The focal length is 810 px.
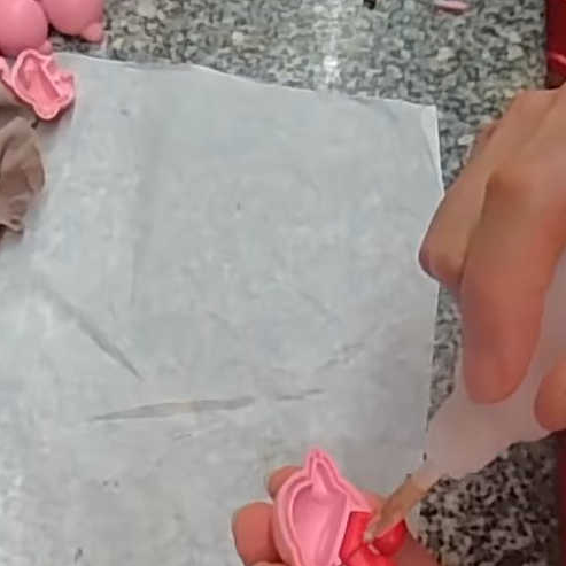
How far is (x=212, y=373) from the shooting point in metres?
0.336

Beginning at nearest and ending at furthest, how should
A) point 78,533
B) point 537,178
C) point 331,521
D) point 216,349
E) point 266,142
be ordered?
point 537,178, point 331,521, point 78,533, point 216,349, point 266,142

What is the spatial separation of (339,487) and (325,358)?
0.131 m

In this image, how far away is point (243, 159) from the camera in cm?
38.0

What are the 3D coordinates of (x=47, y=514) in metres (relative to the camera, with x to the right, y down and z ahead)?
(-0.091, 0.089, 0.309)

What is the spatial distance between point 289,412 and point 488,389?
176 mm

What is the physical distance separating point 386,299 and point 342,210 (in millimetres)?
47

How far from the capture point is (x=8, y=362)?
1.087 feet

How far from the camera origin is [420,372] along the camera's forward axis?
340mm

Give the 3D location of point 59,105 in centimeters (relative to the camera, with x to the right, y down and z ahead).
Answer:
(-10.3, -8.2, 37.4)

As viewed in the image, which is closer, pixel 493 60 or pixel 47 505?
pixel 47 505

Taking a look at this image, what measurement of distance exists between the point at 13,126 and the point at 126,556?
185 millimetres

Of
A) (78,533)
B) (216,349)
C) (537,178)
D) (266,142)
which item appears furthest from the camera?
(266,142)

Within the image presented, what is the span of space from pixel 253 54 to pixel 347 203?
0.311ft

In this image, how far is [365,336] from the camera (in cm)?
34.6

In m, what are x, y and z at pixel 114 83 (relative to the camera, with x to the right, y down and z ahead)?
(-0.082, -0.097, 0.396)

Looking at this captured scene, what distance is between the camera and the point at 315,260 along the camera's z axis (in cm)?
36.2

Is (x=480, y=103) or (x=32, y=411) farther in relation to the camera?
(x=480, y=103)

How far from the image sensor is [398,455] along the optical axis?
1.071 ft

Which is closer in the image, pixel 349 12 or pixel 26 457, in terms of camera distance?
pixel 26 457

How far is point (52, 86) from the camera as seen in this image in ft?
1.246

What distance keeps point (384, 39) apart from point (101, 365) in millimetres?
218

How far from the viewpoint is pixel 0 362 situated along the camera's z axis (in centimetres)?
33.2
